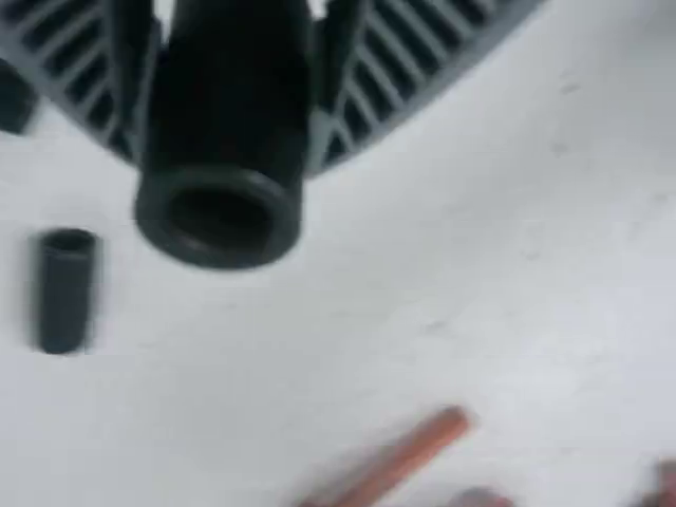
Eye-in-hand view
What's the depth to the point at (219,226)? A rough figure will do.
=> 10 cm
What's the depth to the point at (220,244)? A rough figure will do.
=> 10 cm
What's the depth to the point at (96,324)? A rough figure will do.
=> 32 cm
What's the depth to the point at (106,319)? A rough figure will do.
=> 32 cm
